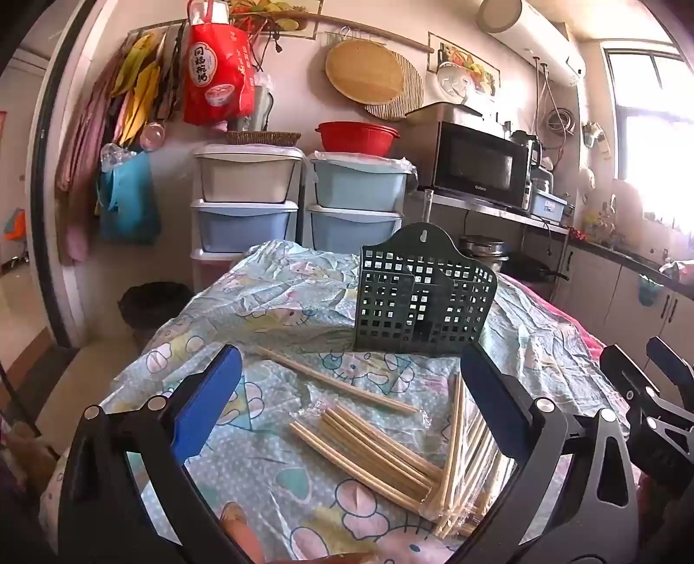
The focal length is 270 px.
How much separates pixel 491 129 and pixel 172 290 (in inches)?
74.24

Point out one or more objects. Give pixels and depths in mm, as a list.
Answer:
- dark green perforated utensil holder (423, 299): 308 mm

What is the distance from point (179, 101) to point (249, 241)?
71.7cm

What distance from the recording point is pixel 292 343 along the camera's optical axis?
0.32m

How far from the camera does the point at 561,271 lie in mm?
1287

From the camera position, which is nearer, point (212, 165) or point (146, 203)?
point (212, 165)

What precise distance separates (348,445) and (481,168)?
3.203 ft

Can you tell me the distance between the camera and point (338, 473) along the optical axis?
6.41 inches

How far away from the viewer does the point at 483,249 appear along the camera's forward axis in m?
1.04

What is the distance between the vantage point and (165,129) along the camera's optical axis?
0.78 meters

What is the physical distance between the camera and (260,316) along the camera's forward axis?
366mm

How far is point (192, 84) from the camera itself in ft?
2.07

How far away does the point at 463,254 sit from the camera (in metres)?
1.12

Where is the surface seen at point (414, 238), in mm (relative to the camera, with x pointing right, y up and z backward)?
(93, 52, -357)

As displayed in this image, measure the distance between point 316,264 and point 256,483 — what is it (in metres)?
0.53

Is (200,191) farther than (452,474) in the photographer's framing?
Yes

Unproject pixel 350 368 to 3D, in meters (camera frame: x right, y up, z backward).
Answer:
(0.005, -0.104, -0.291)

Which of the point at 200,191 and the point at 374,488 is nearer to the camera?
the point at 374,488
